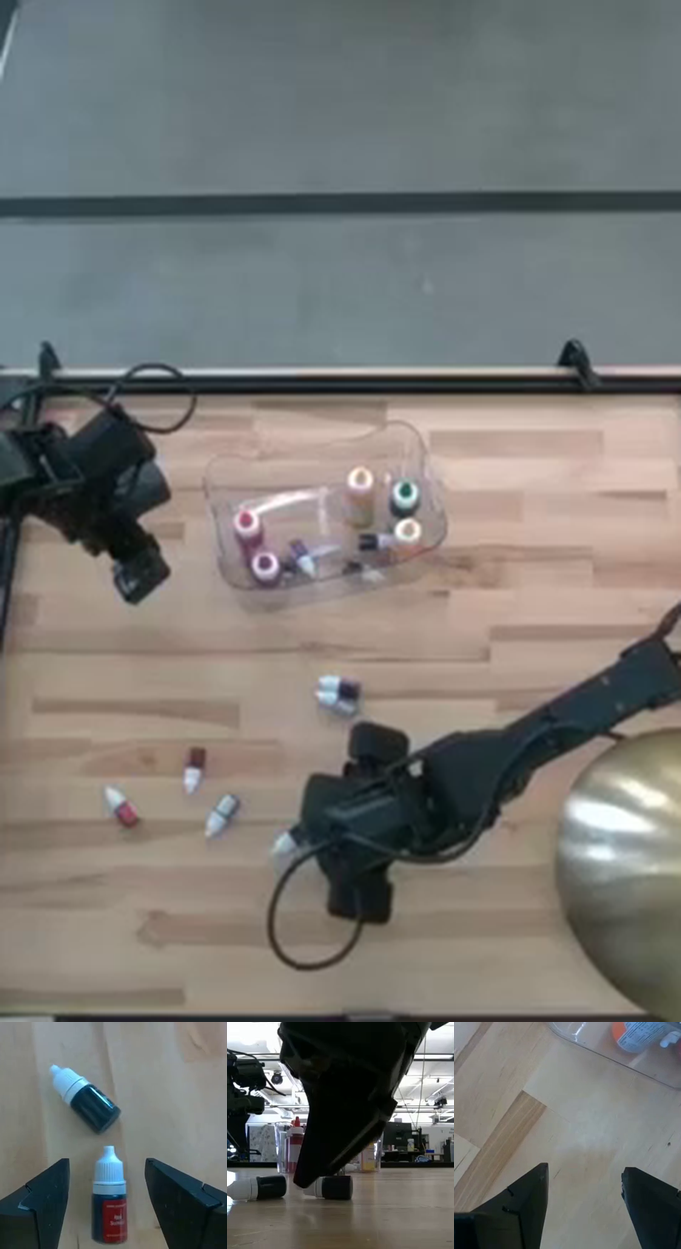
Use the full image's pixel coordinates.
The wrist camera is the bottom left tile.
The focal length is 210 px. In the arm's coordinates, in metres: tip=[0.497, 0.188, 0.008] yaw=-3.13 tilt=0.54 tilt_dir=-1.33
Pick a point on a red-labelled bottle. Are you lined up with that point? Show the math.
Red-labelled bottle: at (108, 1200)
Going straight down, the gripper lands at: (112, 1170)
Gap right in the picture ≈ -0.001 m
Gap up in the picture ≈ -0.015 m
Picture right, in the arm's axes = (cos(yaw), sin(yaw)) = (cos(-3.13), sin(-3.13)) = (-1.000, -0.012)
Picture up, in the arm's axes = (-sin(yaw), cos(yaw)) = (0.012, -1.000)
Move = gap right × picture right + gap up × picture up = -0.001 × (-1.000, -0.012) + (-0.015) × (0.012, -1.000) = (0.001, 0.015) m
Goal = tip + move = (0.497, 0.188) + (0.001, 0.015) = (0.498, 0.203) m
Distance to move = √(0.001² + 0.015²) = 0.015 m
Lined up (within 0.02 m)? 0.015 < 0.02, so yes
